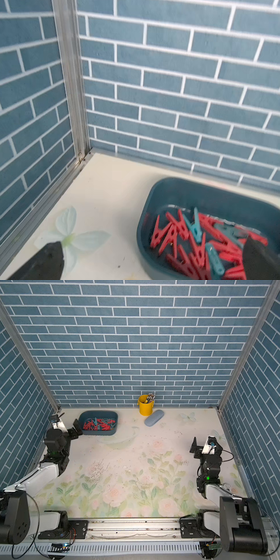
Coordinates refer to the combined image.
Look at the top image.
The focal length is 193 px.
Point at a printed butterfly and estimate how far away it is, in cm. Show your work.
Location: (70, 233)
Opposite edges: (54, 222), (86, 253)
Size in the image = sqrt((86 - 54)^2 + (253 - 222)^2) = 45 px
Physical size: about 7.9 cm
Distance from the camera = focal length * physical size / size in the image = 193 * 7.9 / 45 = 33.9 cm
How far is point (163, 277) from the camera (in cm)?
27.0
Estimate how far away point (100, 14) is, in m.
0.39
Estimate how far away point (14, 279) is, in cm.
6.9
